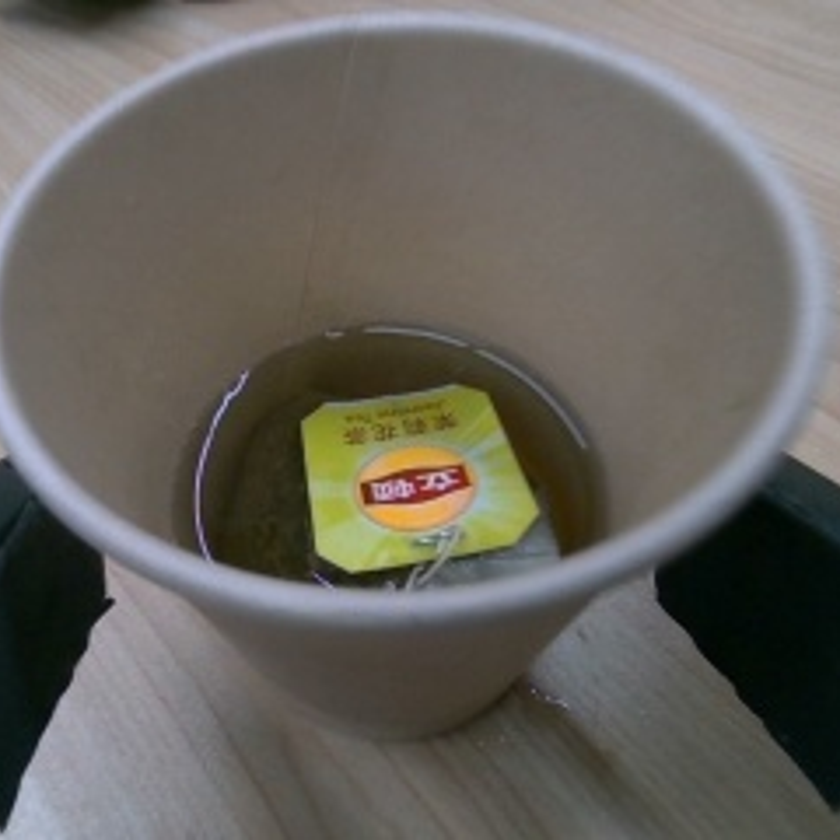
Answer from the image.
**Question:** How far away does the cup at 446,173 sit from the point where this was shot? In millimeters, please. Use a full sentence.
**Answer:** The cup at 446,173 appears at a camera distance of 100 mm.

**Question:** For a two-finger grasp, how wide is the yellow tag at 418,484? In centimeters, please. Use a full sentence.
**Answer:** To fit around the yellow tag at 418,484, the fingers should spread 2.6 cm.

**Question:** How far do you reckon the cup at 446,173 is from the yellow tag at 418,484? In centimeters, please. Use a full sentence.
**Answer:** The cup at 446,173 and the yellow tag at 418,484 are 4.2 cm apart.

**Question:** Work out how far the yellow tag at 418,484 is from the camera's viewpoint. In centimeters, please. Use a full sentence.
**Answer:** The camera sees the yellow tag at 418,484 at a depth of 10.6 cm.

